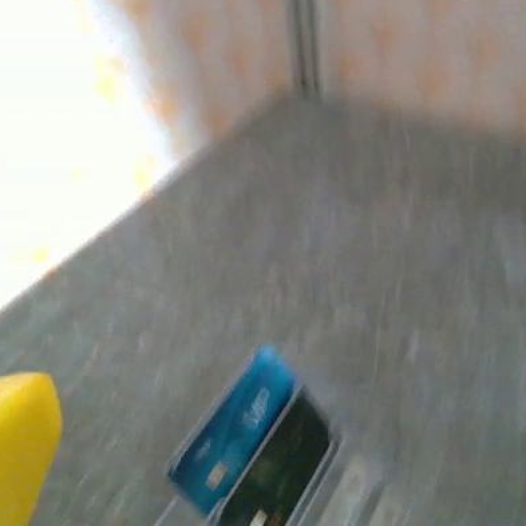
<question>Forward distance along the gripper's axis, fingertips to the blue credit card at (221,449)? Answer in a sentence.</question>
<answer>Depth-wise, along the approach, the blue credit card at (221,449) lies in front of the fingers by 13.6 centimeters.</answer>
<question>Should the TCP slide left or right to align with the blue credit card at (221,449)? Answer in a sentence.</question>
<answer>Horizontally, the blue credit card at (221,449) is offset from the gripper to the left.</answer>
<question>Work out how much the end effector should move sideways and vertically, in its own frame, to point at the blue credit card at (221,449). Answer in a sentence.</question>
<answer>Aligning the claw with the blue credit card at (221,449) in gripper coordinates takes 4.7 centimeters left and 17.9 centimeters down.</answer>
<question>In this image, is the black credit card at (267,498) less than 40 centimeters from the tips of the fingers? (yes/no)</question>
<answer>Yes.</answer>
